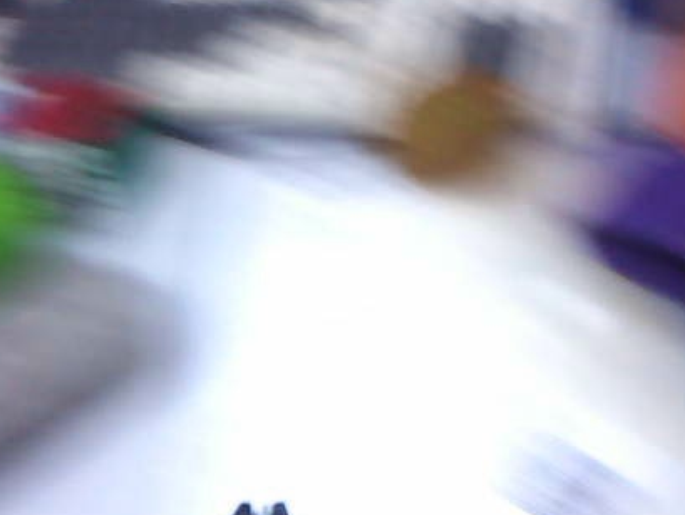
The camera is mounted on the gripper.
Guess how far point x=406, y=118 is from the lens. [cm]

Around 34 cm.

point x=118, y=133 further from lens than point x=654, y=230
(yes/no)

Yes

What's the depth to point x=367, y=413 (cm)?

26 cm or so.

